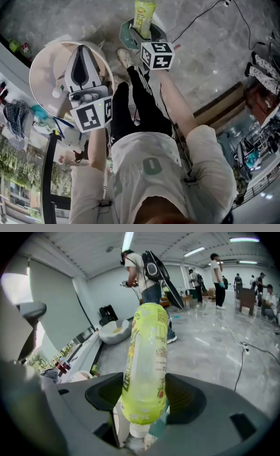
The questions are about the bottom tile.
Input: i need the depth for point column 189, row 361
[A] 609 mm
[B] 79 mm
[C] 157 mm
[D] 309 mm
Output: [A] 609 mm
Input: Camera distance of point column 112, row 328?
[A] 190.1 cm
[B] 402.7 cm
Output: [A] 190.1 cm
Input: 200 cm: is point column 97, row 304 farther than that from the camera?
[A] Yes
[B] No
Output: [A] Yes
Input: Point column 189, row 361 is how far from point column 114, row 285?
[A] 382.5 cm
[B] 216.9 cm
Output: [A] 382.5 cm
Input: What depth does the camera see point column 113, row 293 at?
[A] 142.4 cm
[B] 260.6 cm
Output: [B] 260.6 cm
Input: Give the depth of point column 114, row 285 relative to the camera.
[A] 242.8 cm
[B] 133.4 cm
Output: [A] 242.8 cm
